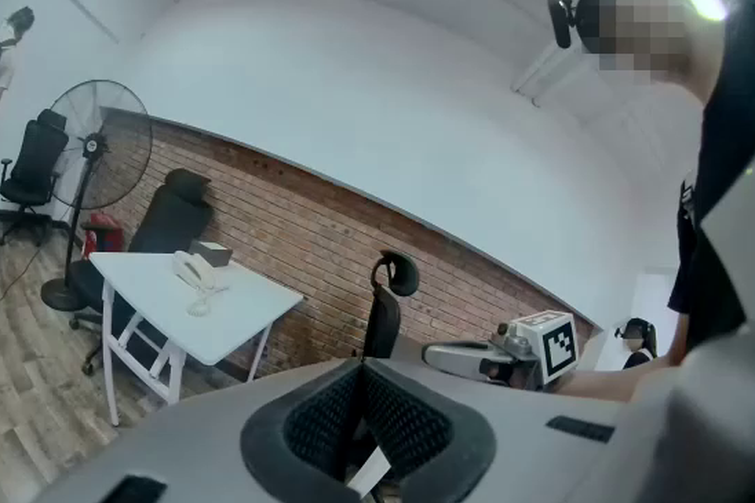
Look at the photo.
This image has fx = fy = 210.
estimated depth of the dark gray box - 88.9 centimeters.
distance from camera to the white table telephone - 62.3 centimeters.
